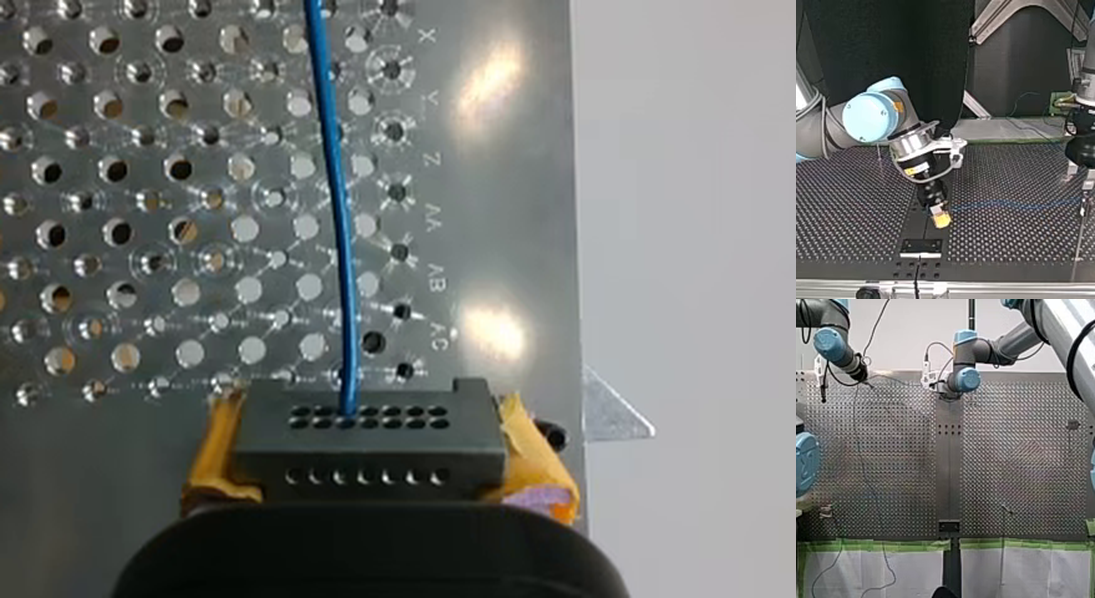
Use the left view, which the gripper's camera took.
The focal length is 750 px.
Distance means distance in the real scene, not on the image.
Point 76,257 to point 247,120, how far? 70 millimeters
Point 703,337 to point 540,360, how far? 71 millimeters
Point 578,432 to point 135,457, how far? 148 millimeters
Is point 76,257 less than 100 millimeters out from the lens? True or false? False
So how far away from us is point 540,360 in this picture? 259 millimeters
